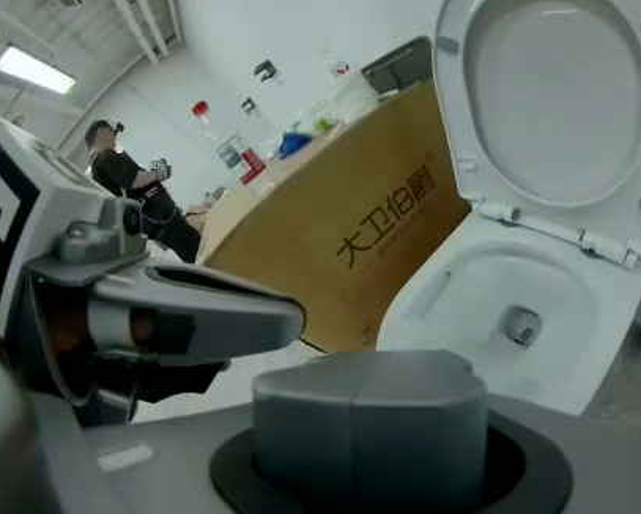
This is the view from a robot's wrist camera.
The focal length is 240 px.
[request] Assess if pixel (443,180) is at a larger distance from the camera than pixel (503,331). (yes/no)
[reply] yes
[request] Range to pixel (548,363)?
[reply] 10.3 inches
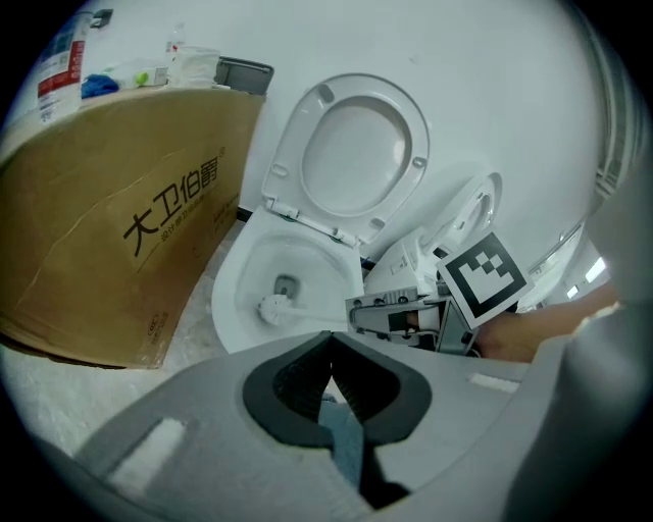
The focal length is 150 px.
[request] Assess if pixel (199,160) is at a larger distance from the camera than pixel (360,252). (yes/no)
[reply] no
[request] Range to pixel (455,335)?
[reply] 4.0 inches
